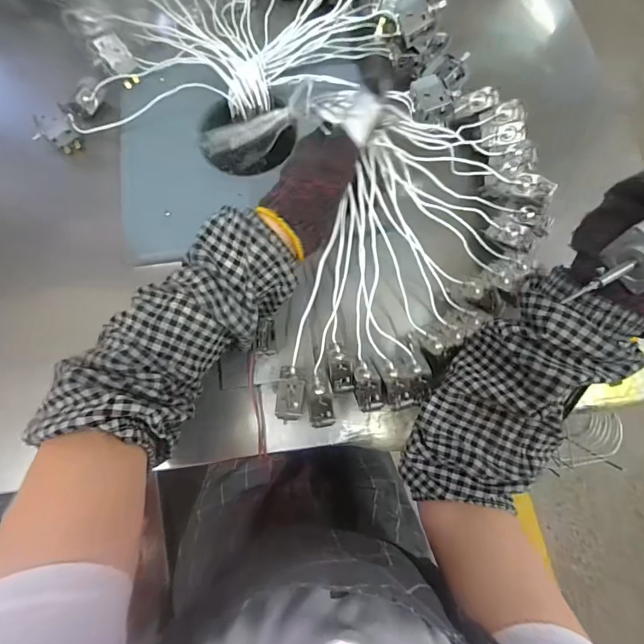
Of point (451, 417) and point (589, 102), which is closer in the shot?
point (451, 417)

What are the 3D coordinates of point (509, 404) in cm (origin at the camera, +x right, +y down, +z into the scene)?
(15.0, 6.6, 29.1)

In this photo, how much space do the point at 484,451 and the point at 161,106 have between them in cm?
52.9

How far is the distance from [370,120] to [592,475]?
57.22 inches

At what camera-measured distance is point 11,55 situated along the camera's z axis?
595 mm

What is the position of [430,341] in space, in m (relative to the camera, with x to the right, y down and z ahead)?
(0.109, 0.019, 0.366)

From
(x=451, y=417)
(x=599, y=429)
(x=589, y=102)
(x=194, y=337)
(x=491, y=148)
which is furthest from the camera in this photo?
(x=589, y=102)

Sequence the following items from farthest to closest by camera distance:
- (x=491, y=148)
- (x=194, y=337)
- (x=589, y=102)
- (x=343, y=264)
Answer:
1. (x=589, y=102)
2. (x=491, y=148)
3. (x=343, y=264)
4. (x=194, y=337)

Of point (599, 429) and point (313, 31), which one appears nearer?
point (313, 31)

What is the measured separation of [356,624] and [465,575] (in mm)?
100

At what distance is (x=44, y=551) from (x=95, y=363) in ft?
0.384

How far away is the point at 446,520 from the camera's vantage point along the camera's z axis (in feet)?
1.032

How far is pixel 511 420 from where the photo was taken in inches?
12.35

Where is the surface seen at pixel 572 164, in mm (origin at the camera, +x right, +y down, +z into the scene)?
(437, -274, 634)

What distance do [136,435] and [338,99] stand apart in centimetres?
31.5

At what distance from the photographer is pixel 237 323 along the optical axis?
28.4 centimetres

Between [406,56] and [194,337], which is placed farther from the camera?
[406,56]

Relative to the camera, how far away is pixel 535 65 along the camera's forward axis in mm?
621

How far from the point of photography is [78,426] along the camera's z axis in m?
0.234

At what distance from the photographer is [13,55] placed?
0.597 meters

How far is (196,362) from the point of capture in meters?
0.296

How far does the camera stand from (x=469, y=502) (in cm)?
31.2

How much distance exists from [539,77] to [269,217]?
62.7cm
